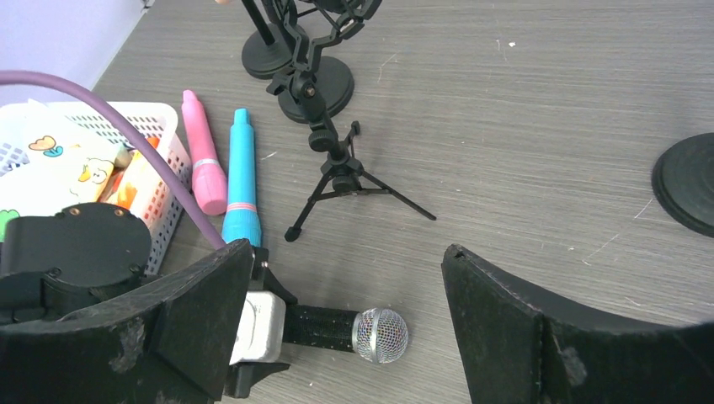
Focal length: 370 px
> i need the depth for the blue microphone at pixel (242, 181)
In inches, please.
17.8
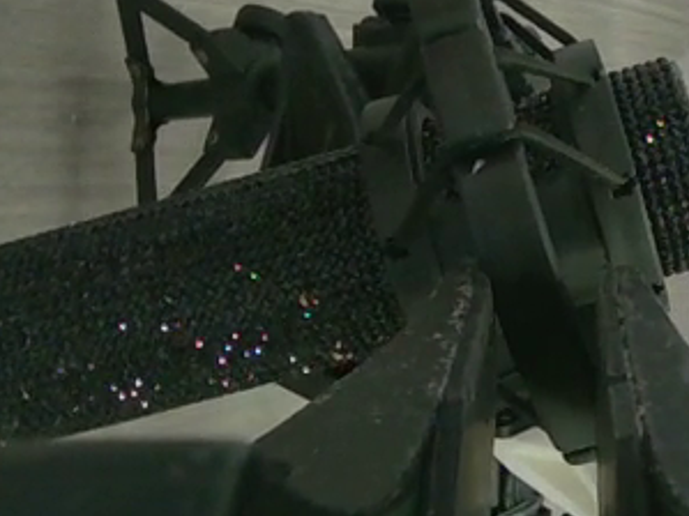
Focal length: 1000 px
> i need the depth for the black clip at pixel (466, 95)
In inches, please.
6.2
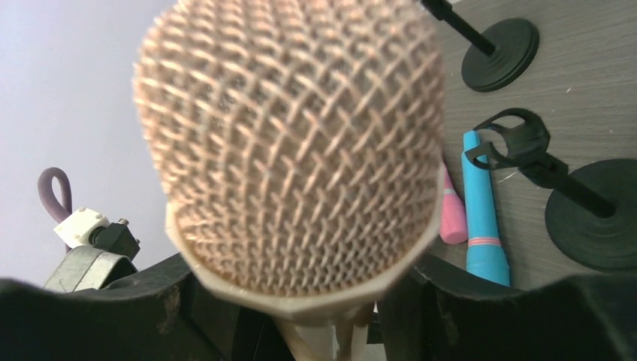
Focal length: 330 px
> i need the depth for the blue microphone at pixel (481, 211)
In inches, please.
15.8
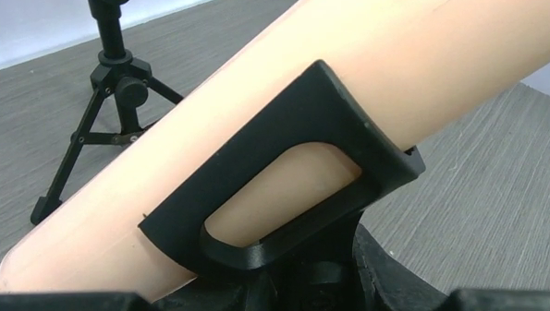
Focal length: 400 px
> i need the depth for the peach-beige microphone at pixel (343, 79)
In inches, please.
2.3
